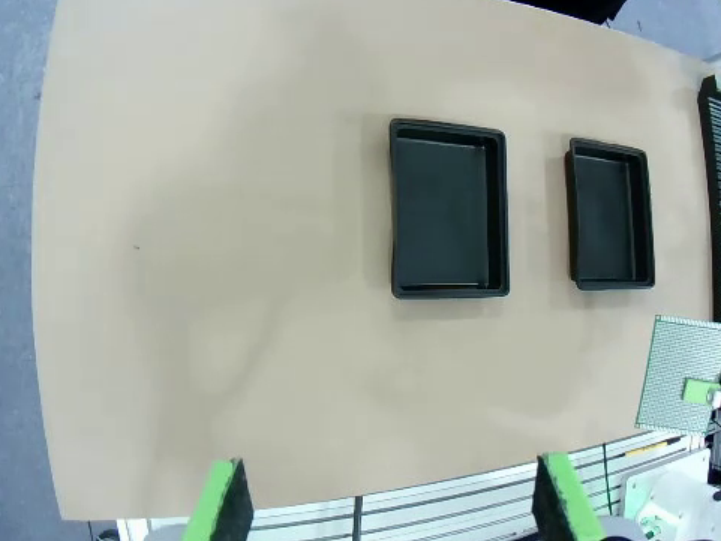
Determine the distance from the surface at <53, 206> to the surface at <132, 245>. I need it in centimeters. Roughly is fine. 9 centimeters
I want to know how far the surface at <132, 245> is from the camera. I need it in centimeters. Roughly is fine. 50 centimeters
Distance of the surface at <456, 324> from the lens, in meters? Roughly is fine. 0.59 meters
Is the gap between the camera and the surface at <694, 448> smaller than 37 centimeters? no
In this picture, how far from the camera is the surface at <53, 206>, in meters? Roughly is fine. 0.47 meters
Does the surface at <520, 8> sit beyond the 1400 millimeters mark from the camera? no
